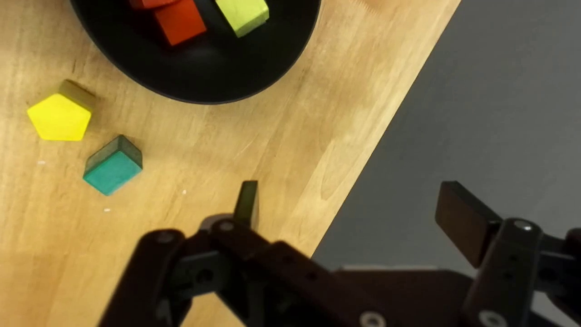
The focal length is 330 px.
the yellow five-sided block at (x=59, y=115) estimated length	52 millimetres
